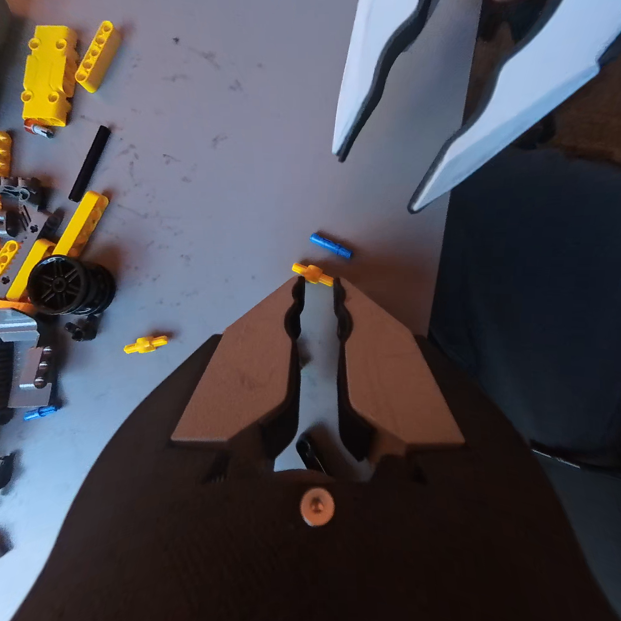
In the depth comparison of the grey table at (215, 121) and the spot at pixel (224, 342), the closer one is the spot at pixel (224, 342).
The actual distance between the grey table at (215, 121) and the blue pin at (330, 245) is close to 4.0 inches.
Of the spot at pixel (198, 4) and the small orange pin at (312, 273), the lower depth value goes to the small orange pin at (312, 273).
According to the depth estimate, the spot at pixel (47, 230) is 6.6 inches from the camera.
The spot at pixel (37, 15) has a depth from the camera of 7.2 inches.
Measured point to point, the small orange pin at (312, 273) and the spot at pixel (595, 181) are 10.3 inches apart.
